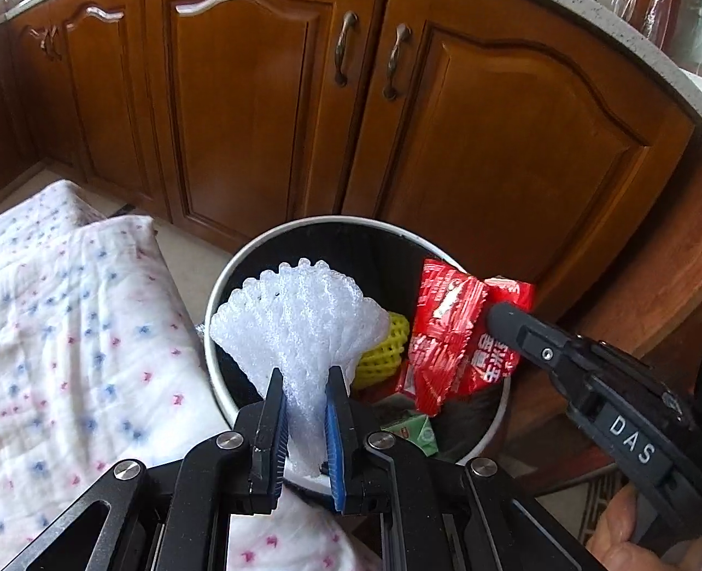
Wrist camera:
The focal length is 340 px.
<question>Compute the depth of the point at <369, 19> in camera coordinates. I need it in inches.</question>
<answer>approx. 13.0 in</answer>
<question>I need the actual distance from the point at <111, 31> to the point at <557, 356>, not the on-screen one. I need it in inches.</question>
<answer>approx. 33.9 in</answer>
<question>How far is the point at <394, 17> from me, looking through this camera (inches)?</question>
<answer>approx. 12.7 in</answer>
